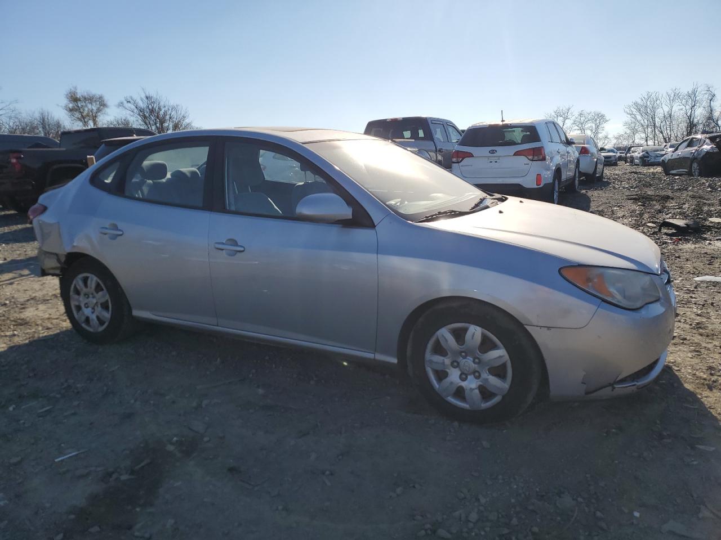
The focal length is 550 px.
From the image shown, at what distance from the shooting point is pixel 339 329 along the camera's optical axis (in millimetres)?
3283

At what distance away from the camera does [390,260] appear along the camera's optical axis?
3033 mm

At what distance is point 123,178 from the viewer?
4.18 metres

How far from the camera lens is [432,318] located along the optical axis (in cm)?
298

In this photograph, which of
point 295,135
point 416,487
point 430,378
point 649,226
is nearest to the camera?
point 416,487

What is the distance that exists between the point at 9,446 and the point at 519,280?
9.47ft

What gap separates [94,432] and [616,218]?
8.83 metres

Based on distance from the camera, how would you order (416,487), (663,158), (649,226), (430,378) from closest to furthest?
(416,487)
(430,378)
(649,226)
(663,158)

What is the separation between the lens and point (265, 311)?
3.50 meters

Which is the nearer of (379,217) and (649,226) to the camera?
(379,217)

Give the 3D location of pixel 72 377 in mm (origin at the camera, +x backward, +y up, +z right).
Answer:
(-3854, -758, -2020)

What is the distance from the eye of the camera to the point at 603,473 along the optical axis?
2.60m

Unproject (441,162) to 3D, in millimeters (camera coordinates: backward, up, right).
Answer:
(-12438, 2433, 1833)

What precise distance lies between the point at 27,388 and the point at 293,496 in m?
2.30

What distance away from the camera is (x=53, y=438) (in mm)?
3084

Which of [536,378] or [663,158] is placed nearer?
[536,378]

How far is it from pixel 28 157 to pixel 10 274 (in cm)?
508

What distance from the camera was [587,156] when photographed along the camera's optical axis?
674 inches

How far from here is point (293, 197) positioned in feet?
11.8

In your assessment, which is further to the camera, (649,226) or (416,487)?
(649,226)

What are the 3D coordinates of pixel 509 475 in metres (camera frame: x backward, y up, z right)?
(-2.62, -0.98, 0.71)

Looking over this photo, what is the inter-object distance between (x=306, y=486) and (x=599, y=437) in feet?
5.08

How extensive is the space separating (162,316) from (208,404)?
36.8 inches
